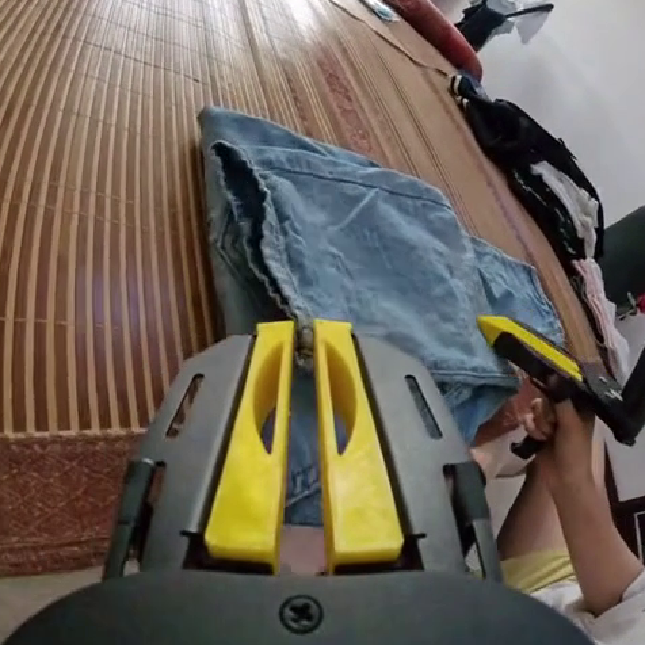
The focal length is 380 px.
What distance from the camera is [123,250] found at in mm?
235

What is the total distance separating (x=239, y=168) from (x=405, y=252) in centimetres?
18.7

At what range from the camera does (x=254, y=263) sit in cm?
26.0

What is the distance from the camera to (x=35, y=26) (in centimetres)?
24.5

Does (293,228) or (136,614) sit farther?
(293,228)

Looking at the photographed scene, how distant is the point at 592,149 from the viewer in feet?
8.226

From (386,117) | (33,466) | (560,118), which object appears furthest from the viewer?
(560,118)

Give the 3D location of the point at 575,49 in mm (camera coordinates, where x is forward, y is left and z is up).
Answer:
(2427, -2255, 2373)

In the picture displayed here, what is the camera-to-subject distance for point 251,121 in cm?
32.9

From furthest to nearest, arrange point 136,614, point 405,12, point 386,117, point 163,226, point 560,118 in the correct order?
point 560,118
point 405,12
point 386,117
point 163,226
point 136,614

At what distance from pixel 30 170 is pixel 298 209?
0.214 m

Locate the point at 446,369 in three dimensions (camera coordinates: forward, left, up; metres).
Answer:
(0.353, -0.118, -0.044)

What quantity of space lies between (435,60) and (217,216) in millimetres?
1496

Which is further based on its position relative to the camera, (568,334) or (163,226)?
(568,334)

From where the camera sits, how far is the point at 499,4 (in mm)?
2258

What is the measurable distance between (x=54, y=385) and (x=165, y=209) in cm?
15.9

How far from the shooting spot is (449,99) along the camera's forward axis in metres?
1.080

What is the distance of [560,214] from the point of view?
1105 millimetres

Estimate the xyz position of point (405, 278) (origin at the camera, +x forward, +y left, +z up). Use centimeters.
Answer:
(37.9, -8.4, 4.4)

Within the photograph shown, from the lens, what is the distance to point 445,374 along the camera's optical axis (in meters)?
0.349

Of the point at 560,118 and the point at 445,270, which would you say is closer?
the point at 445,270

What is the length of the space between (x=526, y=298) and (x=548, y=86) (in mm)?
3204

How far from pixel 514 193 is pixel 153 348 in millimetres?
1134
